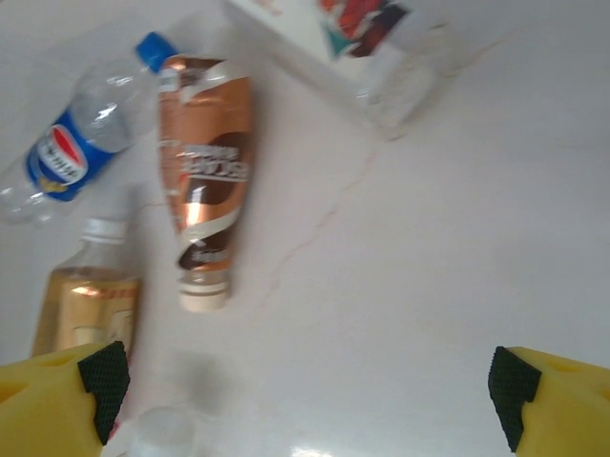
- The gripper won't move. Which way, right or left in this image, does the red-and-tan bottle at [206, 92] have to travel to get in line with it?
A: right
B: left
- A
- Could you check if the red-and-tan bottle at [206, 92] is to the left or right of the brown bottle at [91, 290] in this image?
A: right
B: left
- A
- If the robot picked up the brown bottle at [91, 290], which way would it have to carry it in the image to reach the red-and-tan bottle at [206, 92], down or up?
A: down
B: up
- B
